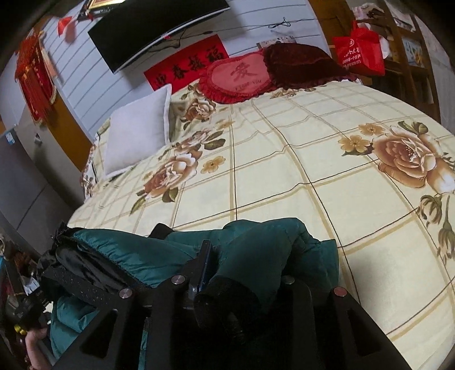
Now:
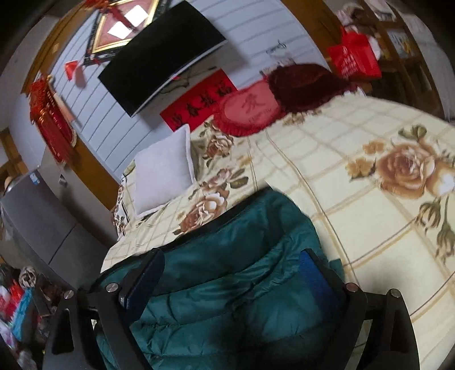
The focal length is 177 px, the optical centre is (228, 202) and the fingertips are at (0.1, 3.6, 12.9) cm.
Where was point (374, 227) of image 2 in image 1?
[371, 209]
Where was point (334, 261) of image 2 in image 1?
[324, 240]
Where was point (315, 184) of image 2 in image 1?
[302, 153]
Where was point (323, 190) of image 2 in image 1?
[311, 160]
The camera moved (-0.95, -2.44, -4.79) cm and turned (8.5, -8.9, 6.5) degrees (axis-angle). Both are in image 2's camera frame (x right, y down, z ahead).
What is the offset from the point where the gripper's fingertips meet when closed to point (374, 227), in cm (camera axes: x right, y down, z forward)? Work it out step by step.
In image 1: (371, 209)
Lens distortion: too large to triangulate
Depth by eye: about 16.7 cm
Right of the camera: about 18.7 cm
Down from the camera: about 3.3 cm
From the fingertips = (right, down, depth) - fingertips = (18.7, 3.3, 16.7) - (0.1, 3.6, 12.9) = (18.6, -0.3, 3.8) cm
Is that point where the fingertips would close? no
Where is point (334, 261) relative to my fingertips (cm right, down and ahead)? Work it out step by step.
In image 1: (324, 240)
Lens distortion: too large to triangulate
Depth by eye: about 16.6 cm
Right of the camera: about 12.0 cm
Down from the camera: about 6.7 cm
From the fingertips = (right, down, depth) - fingertips = (12.0, 6.7, 16.6) - (0.1, 3.6, 12.9) = (11.9, 3.1, 3.7) cm
Is that point where the fingertips would close? no
